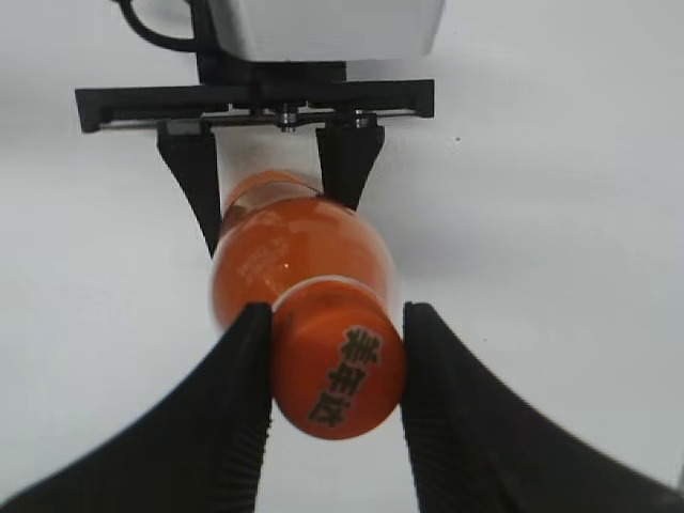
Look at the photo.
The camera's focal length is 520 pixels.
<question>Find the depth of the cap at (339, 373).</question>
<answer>10.5 cm</answer>
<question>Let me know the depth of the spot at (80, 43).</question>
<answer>30.0 cm</answer>
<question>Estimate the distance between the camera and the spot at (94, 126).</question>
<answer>21.5 cm</answer>
